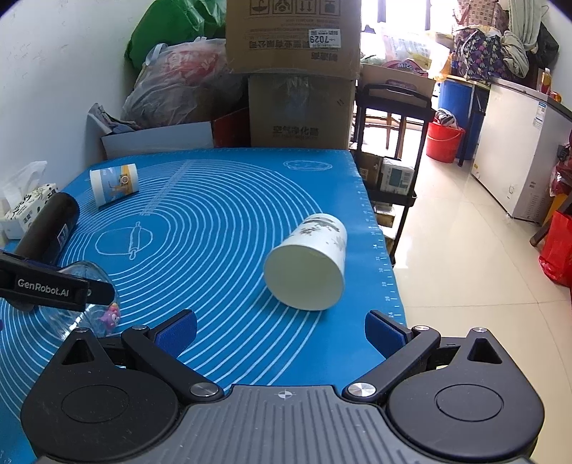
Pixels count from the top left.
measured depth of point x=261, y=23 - 36.7 centimetres.
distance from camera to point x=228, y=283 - 26.3 centimetres.
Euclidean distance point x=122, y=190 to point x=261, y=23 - 40.5 centimetres.
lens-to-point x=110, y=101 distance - 60.0 centimetres.
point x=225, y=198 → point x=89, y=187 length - 36.3 centimetres.
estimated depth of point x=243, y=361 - 19.9 centimetres.
